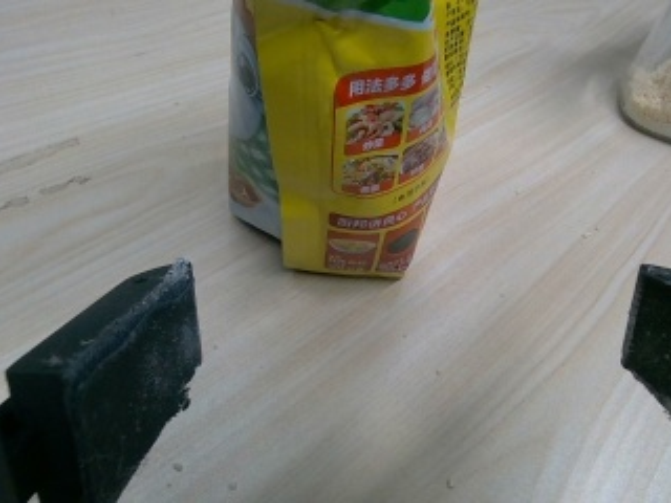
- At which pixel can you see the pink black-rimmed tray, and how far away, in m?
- I don't see the pink black-rimmed tray anywhere in the frame.
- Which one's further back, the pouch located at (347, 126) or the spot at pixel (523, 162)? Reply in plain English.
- The spot at pixel (523, 162) sits farther back.
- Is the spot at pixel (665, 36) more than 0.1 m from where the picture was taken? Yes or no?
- Yes.
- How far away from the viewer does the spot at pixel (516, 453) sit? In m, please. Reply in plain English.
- Close to 0.140 m.
